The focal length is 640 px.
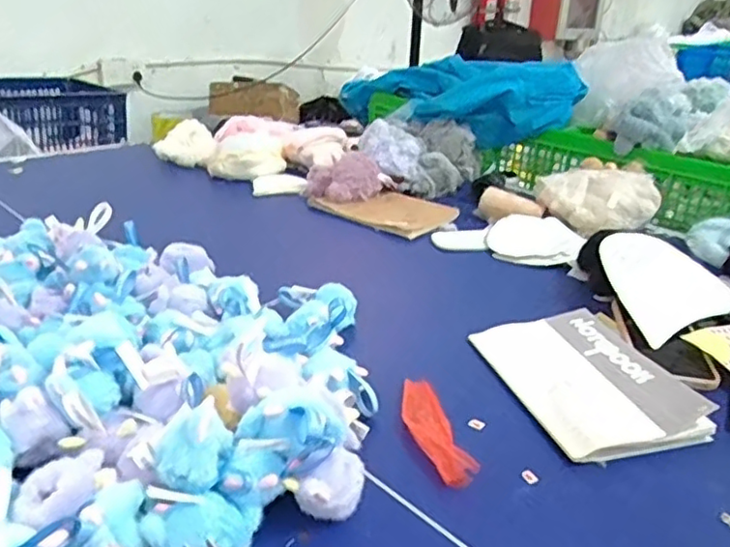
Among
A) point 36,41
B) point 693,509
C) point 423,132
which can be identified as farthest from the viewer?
point 36,41

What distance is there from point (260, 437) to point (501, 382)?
25.5 centimetres

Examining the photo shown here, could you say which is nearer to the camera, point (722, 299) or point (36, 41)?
point (722, 299)

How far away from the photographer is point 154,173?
114.2 centimetres

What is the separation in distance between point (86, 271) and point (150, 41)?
1.92m

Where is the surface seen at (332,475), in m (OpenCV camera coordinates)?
(-0.023, 0.139, 0.438)

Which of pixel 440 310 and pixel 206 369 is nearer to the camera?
pixel 206 369

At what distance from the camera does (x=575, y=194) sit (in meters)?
0.93

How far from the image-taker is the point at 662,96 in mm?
1053

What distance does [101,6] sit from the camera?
7.227 feet

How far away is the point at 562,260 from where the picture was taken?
0.85 m

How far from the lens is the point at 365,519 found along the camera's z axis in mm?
456

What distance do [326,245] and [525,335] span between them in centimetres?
32.0

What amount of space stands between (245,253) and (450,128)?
1.621 ft

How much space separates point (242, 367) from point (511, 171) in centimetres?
86.1

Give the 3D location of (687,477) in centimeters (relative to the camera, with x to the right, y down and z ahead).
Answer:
(25.4, 16.1, 50.0)

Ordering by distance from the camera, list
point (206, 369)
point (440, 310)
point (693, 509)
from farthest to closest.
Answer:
point (440, 310), point (206, 369), point (693, 509)

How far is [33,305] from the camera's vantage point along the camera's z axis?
2.096 ft

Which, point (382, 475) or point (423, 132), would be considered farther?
point (423, 132)

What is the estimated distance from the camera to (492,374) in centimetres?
61.4

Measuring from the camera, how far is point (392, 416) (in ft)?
1.79

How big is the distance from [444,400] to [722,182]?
668 mm

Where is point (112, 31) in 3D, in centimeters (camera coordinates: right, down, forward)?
(-89.2, -85.6, 225.9)
